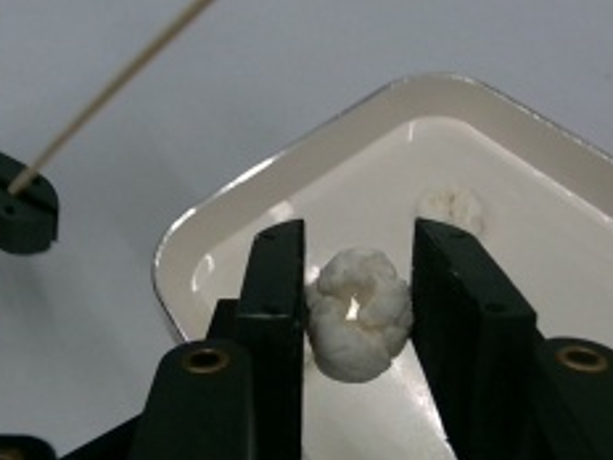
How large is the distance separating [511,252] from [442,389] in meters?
0.12

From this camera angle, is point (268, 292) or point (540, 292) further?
point (540, 292)

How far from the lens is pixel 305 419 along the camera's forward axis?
0.17 metres

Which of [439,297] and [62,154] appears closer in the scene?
[439,297]

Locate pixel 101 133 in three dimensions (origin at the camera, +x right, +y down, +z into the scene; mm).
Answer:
(-105, -49, 294)

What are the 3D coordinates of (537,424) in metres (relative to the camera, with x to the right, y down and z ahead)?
(0.028, 0.023, 0.069)

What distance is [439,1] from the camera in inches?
11.90

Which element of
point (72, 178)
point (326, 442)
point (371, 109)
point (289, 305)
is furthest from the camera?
point (72, 178)

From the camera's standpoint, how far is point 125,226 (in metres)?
0.25

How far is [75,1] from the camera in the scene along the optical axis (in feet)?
1.30

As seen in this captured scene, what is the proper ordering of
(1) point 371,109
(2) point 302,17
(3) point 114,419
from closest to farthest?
(3) point 114,419
(1) point 371,109
(2) point 302,17

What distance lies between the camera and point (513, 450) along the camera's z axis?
0.07m

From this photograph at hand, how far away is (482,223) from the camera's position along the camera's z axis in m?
0.20

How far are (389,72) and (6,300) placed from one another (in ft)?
0.65

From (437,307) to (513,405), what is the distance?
20 mm

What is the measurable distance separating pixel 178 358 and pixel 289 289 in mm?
19

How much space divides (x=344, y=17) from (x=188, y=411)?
0.29m

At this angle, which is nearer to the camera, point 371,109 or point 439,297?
point 439,297

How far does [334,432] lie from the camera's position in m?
0.17

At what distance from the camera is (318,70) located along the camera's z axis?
0.947 ft

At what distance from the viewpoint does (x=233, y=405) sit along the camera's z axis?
0.203ft

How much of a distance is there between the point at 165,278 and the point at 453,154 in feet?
0.40

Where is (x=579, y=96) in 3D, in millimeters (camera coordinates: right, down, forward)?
(114, -56, 237)
